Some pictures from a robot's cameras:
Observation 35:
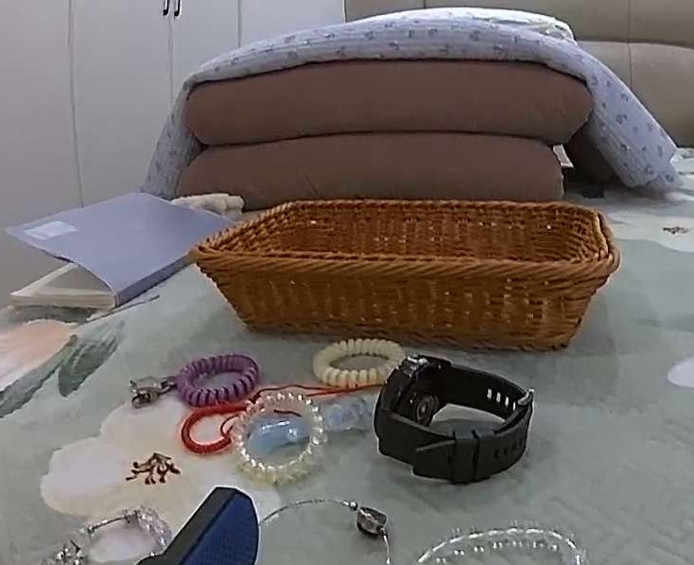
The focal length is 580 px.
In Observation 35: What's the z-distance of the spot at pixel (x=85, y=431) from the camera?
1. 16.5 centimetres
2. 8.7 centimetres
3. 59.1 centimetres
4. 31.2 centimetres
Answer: 4
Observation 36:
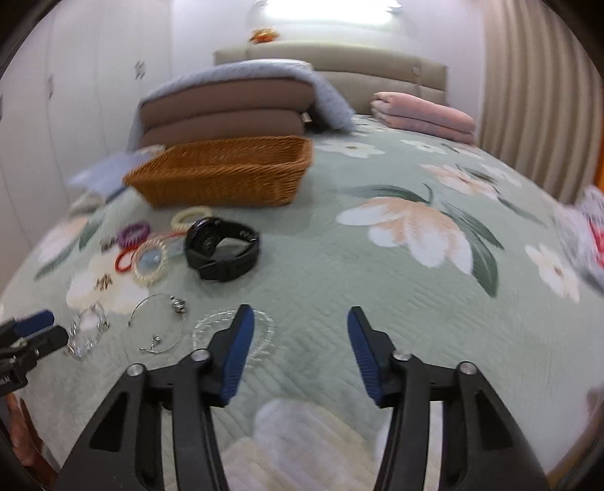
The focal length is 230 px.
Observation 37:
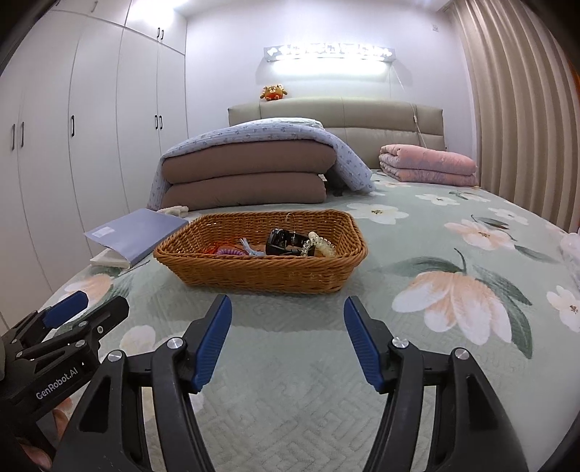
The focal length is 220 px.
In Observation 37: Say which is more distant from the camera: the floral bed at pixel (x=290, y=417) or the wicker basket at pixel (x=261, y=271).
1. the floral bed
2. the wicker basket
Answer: 2
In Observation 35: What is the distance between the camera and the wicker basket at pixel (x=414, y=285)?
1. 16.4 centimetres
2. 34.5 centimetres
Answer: 2
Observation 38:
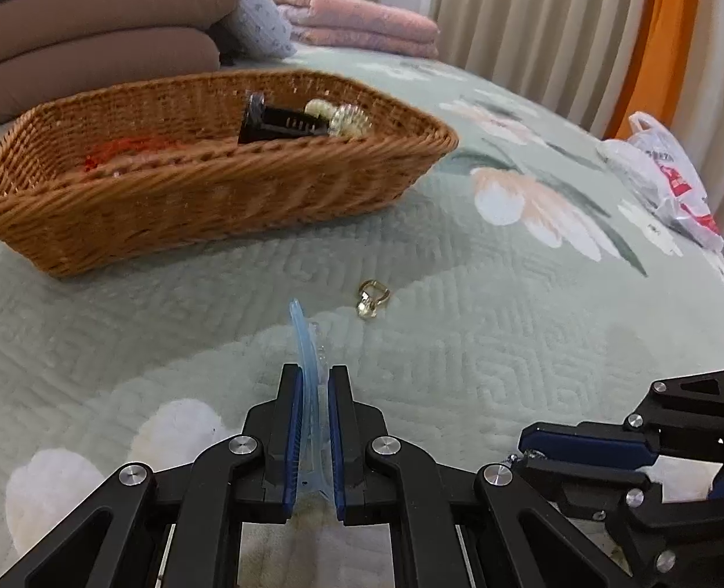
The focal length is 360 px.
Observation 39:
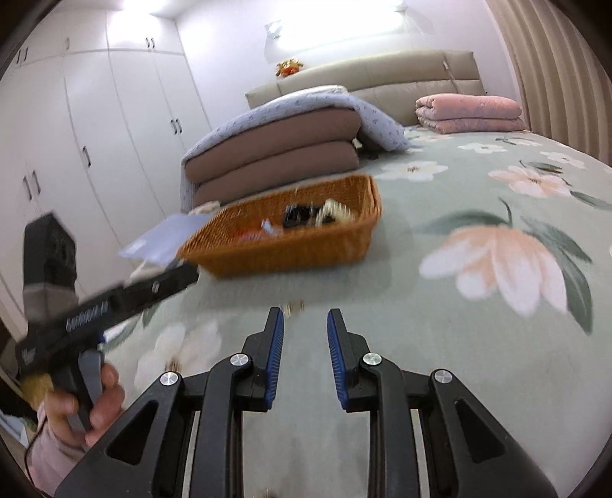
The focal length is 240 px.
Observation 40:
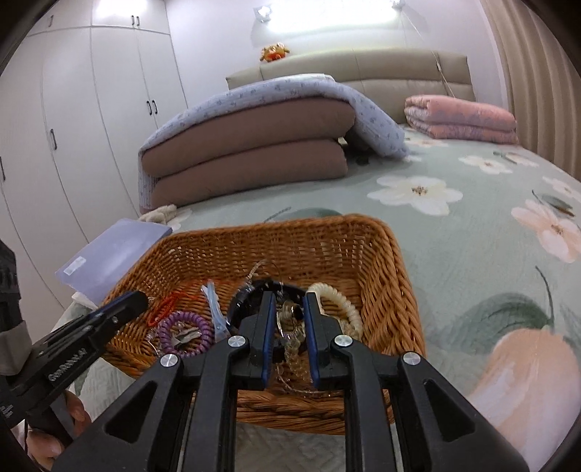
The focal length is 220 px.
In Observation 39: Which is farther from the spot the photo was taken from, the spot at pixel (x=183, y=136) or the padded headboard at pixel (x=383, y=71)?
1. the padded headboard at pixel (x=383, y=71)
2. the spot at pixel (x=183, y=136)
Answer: 2
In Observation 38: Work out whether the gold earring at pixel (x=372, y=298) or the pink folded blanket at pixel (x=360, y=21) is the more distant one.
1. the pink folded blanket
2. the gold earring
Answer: 1
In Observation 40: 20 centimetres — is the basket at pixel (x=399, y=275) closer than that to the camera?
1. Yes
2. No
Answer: 1
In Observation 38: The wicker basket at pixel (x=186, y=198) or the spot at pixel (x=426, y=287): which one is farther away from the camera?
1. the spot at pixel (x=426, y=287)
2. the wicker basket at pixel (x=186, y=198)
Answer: 1
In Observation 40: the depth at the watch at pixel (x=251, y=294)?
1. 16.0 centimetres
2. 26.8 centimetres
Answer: 1
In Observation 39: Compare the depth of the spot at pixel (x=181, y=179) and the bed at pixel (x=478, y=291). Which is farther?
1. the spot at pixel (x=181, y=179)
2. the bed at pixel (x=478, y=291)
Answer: 1
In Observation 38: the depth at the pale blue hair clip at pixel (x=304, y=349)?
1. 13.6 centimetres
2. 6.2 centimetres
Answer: 1
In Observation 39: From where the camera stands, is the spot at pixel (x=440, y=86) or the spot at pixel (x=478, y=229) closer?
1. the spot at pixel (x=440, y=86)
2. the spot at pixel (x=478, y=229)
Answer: 2
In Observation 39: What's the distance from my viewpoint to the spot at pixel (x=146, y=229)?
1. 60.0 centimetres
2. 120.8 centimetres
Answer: 2
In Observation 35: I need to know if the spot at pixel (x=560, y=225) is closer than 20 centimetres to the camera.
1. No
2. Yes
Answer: 1
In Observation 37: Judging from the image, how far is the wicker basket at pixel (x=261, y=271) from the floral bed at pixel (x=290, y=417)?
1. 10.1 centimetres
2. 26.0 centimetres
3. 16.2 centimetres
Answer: 3
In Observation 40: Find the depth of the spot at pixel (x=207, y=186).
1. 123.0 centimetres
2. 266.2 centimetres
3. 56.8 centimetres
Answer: 3
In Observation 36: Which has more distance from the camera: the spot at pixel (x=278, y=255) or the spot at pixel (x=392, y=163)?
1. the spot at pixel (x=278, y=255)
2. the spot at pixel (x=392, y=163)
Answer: 2
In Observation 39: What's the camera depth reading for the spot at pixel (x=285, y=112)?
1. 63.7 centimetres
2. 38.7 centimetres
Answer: 1
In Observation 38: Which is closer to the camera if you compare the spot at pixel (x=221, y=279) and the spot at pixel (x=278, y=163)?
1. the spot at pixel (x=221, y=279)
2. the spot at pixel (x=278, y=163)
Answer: 2
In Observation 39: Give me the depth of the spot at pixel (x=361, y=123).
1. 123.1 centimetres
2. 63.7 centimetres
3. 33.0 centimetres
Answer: 2
